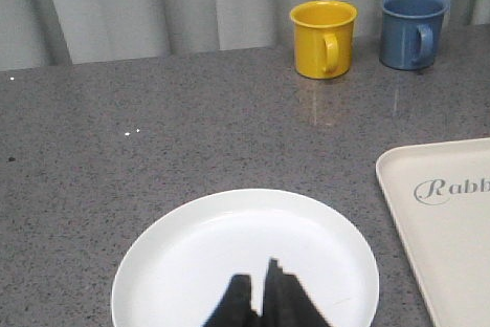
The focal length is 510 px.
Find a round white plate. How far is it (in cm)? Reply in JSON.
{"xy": [176, 271], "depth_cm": 39.1}
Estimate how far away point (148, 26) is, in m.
0.662
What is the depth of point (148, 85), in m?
0.627
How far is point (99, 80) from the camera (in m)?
0.648
